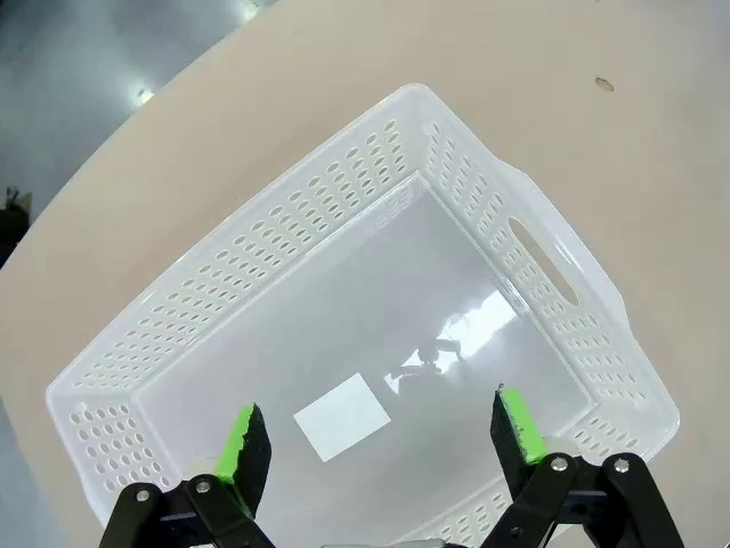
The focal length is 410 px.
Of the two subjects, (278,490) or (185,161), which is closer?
(278,490)

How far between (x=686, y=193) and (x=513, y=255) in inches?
6.11

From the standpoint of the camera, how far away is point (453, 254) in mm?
247

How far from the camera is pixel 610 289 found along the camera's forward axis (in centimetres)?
16.4

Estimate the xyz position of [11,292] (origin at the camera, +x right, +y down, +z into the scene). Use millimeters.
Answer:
(-353, 13, 305)

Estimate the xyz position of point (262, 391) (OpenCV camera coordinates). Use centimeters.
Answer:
(-6.5, 7.1, 25.3)

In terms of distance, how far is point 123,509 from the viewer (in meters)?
0.075

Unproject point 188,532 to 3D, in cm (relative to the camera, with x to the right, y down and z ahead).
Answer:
(-4.5, 6.4, 8.5)

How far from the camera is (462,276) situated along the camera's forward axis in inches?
9.63

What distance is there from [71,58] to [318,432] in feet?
7.541

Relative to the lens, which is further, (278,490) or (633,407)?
(278,490)

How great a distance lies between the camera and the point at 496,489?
22.1 centimetres

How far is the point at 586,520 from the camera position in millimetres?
82

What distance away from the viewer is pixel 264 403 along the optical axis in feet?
0.825

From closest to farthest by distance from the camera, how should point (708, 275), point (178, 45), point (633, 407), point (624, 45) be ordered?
point (633, 407)
point (708, 275)
point (624, 45)
point (178, 45)

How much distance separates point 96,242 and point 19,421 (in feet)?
0.680

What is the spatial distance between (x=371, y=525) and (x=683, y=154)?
340 millimetres

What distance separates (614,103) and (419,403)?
0.252m

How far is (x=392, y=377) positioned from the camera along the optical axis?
242mm

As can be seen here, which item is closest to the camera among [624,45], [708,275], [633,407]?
[633,407]

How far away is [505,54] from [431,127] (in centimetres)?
12.6

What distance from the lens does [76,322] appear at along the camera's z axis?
11.22 inches

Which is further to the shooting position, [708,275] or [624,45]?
[624,45]
